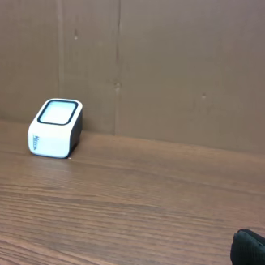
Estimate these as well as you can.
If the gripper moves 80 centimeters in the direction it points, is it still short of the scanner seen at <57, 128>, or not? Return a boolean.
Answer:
false
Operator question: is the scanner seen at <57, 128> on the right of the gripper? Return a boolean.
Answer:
false
